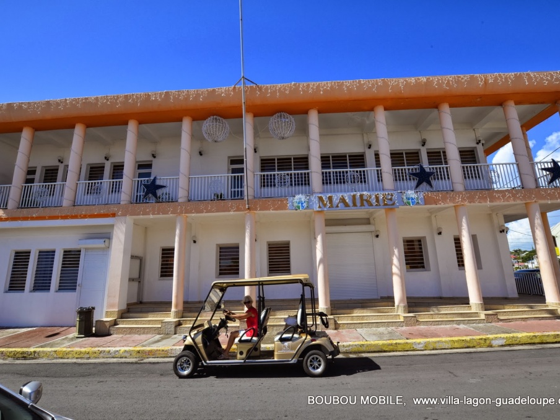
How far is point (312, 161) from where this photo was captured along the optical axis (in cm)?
1104

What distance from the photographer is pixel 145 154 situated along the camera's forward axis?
1384 cm

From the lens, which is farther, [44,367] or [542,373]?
[44,367]

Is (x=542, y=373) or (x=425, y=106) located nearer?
(x=542, y=373)

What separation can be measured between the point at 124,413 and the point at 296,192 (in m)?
9.69

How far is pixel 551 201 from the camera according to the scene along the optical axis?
10684 millimetres

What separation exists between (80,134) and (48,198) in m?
3.28

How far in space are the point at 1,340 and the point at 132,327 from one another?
377cm

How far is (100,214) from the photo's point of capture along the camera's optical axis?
11.0 meters

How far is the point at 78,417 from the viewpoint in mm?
4174

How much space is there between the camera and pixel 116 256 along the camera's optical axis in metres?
10.6

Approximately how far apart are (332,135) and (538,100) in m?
7.75

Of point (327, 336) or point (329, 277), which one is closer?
point (327, 336)

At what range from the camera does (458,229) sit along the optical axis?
1068 centimetres

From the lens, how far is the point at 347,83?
11.1 metres

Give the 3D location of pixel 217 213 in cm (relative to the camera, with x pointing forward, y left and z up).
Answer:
(1085, 227, -12)

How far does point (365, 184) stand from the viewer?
12.8 meters

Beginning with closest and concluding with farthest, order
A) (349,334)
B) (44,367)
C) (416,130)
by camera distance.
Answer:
(44,367)
(349,334)
(416,130)

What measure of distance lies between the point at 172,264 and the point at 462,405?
1107 cm

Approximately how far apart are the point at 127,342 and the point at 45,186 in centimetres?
883

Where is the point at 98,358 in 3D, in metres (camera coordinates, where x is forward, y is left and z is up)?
(7.68, 4.64, -3.80)

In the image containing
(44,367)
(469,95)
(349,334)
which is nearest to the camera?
(44,367)

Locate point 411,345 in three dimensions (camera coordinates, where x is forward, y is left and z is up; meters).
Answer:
(7.33, -3.19, -3.29)
